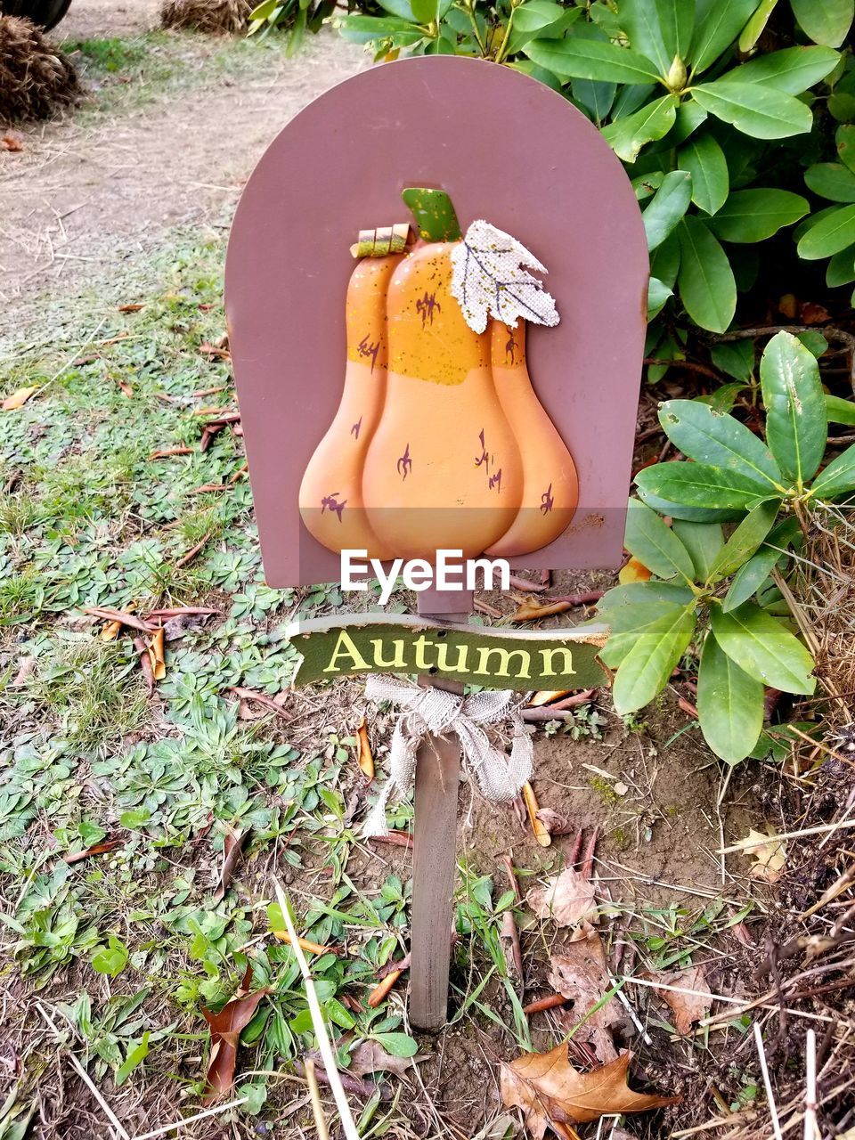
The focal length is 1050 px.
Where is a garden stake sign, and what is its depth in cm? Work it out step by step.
Location: (438, 406)
Edge pixels: (438, 57), (438, 1021)
Size in the image = 1021 − 57 = 964 px
Real size ≈ 64.8 cm
Depth = focal length × real size / size in the image = 1050 × 64.8 / 964 = 70.6 cm
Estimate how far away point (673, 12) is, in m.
0.927
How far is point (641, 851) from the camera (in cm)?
109.8
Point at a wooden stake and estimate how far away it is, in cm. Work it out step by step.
Location: (434, 872)
Edge pixels: (430, 1030), (440, 680)
Size in the image = √((440 − 430)² + (1030 − 680)²) = 350 px
Real size ≈ 29.2 cm
Depth = focal length × real size / size in the image = 1050 × 29.2 / 350 = 87.6 cm
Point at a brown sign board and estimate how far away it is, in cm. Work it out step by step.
Location: (485, 180)
Edge pixels: (335, 577), (504, 71)
Size in the image = √((504 − 335)² + (577 − 71)²) = 533 px
Real size ≈ 34.5 cm
Depth = focal length × real size / size in the image = 1050 × 34.5 / 533 = 68.0 cm
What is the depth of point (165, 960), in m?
1.022
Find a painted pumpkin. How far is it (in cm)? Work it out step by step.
Location: (434, 419)
Edge pixels: (406, 192), (464, 556)
Size in the image = √((464 − 406)² + (556 − 192)²) = 369 px
Real size ≈ 24.8 cm
Depth = focal length × real size / size in the image = 1050 × 24.8 / 369 = 70.6 cm
